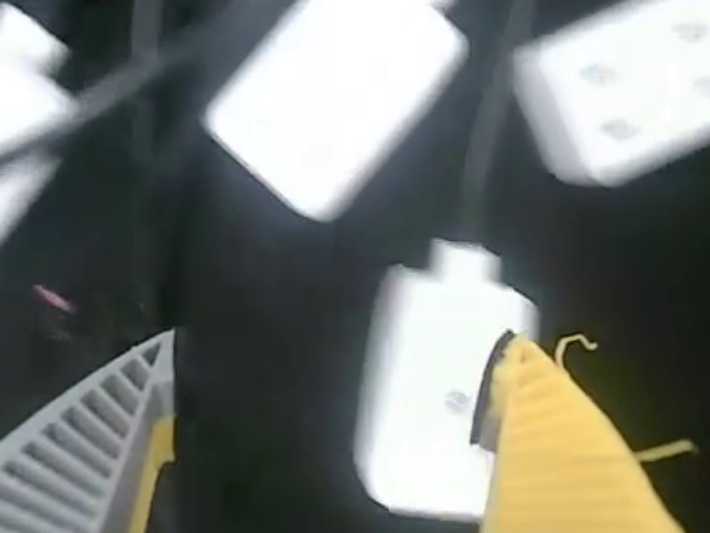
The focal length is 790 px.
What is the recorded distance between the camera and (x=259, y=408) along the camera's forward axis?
0.580 feet

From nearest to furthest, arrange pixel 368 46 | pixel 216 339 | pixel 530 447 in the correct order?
pixel 530 447
pixel 368 46
pixel 216 339

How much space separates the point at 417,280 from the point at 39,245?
0.269 ft

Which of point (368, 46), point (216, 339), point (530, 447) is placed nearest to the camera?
point (530, 447)

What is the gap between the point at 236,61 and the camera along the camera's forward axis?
0.164 meters

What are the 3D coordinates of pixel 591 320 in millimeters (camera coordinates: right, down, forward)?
(53, 12, 188)

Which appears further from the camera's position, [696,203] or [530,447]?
[696,203]

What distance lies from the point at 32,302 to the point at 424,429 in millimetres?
88

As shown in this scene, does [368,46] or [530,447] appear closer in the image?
[530,447]

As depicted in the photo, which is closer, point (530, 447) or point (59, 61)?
point (530, 447)

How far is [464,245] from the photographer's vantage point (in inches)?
7.02

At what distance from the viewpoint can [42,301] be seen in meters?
0.165

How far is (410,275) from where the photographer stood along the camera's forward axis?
0.577 feet

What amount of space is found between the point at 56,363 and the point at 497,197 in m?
0.104

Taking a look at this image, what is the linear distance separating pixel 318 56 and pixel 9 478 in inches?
3.68

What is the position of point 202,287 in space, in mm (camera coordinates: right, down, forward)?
(-33, 5, 171)

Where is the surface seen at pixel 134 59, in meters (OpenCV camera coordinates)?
(-0.046, -0.043, 0.160)

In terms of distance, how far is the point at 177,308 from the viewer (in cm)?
17.1

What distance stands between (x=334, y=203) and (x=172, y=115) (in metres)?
0.041

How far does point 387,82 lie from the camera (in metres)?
0.152

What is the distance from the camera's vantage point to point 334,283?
176mm

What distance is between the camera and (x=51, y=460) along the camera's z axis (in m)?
0.095

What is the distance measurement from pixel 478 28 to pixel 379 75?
35mm
